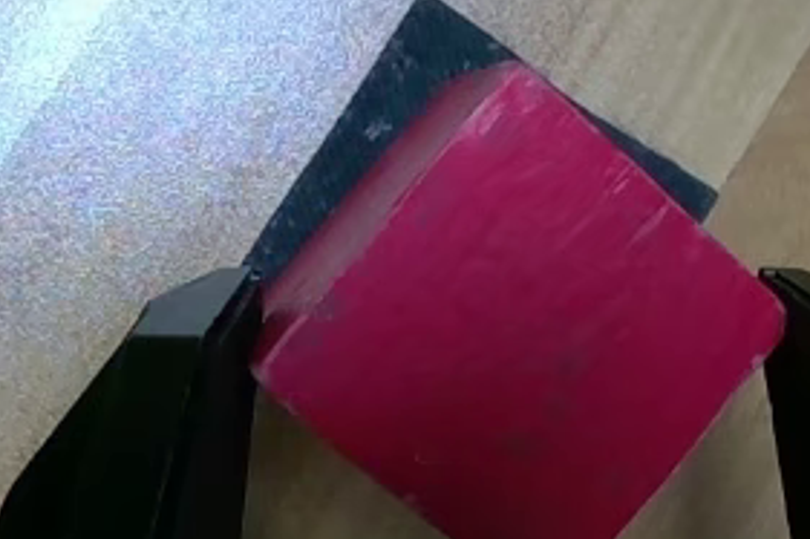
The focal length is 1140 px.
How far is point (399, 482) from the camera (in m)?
0.113
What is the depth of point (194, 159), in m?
0.143
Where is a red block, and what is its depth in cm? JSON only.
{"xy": [505, 327], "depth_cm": 11.0}
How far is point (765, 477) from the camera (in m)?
0.155
